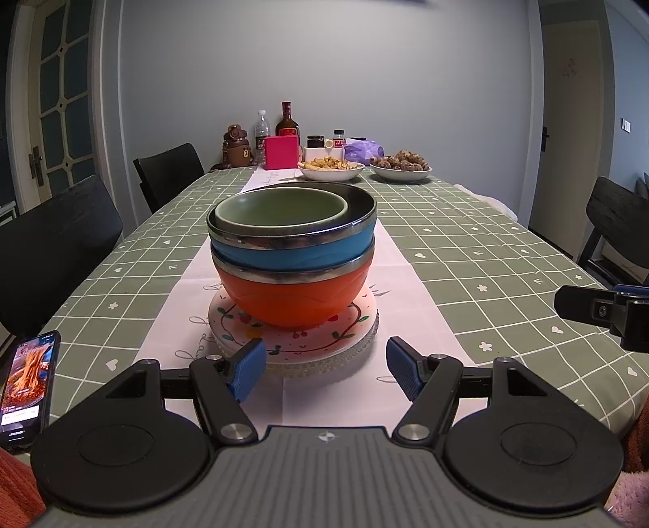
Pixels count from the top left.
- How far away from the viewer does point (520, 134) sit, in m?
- approximately 1.280 m
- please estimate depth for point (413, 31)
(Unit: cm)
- approximately 101.2 cm
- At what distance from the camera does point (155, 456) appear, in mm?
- approximately 46 mm
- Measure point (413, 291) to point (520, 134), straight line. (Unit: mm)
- approximately 1555 mm
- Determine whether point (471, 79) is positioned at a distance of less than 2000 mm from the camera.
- yep
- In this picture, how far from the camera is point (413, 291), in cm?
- approximately 33.4 cm
